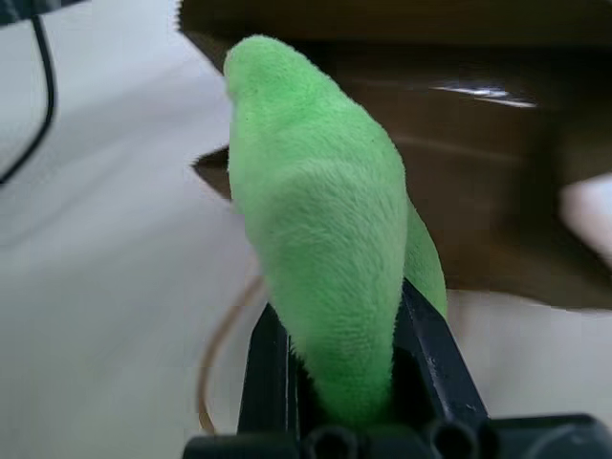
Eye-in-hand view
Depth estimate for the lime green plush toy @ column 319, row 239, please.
Somewhere near 0.058 m.

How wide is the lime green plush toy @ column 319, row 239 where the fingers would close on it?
About 0.029 m across.

